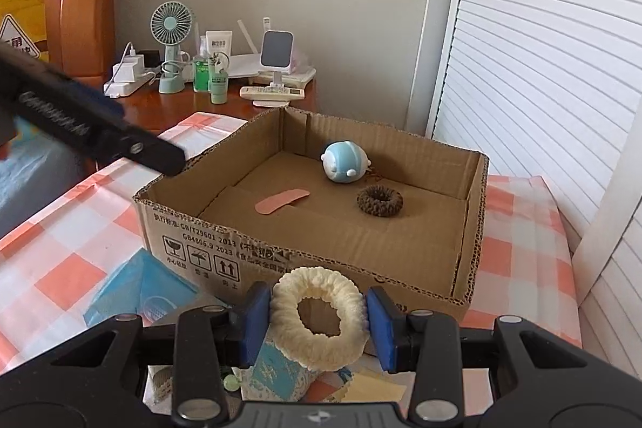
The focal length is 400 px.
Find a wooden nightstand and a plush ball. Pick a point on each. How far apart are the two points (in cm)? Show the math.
Wooden nightstand: pixel (154, 111), depth ≈ 77.2 cm
Plush ball: pixel (346, 162), depth ≈ 42.9 cm
Difference across the image ≈ 39.9 cm
Depth difference = 77.2 − 42.9 = 34.3 cm
Total distance = √(difference across the image² + depth difference²) = √(39.9² + 34.3²) = 52.6 cm
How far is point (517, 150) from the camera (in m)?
0.621
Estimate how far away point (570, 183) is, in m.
0.467
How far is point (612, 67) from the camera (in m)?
0.371
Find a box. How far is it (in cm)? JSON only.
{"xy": [202, 223], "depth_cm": 27.0}
